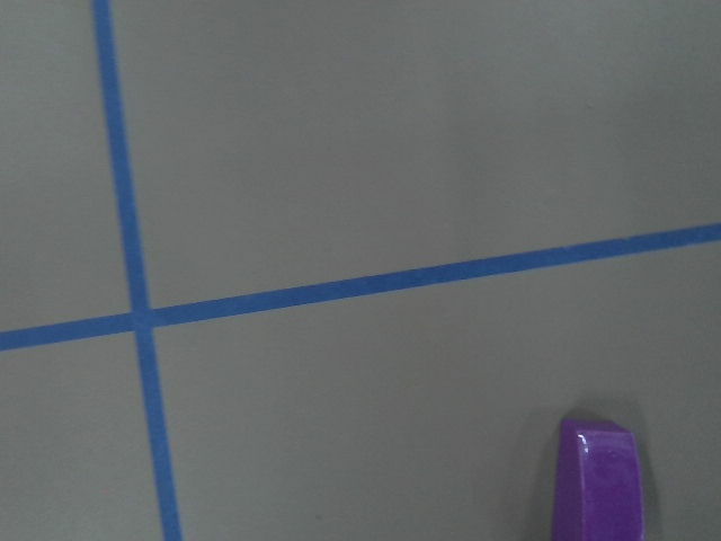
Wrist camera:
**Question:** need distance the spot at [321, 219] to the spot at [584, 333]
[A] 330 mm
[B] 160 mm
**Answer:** B

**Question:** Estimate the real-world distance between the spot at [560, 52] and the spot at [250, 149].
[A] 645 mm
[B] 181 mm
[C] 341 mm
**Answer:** B

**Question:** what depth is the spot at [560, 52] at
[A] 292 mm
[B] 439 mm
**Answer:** A

